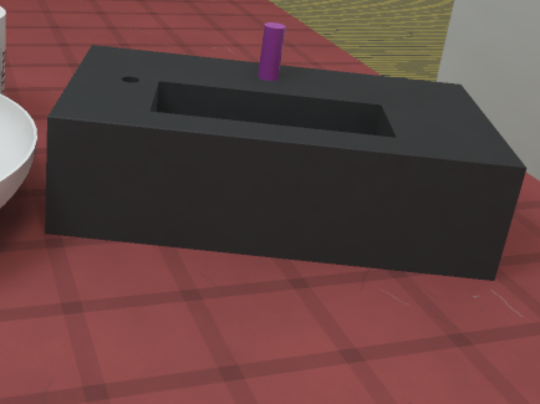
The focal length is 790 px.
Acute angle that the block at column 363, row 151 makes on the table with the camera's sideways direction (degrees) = 2
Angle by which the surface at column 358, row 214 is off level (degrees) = 90
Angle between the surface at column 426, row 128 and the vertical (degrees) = 90
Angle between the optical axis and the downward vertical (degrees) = 63
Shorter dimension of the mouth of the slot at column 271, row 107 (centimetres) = 4.0
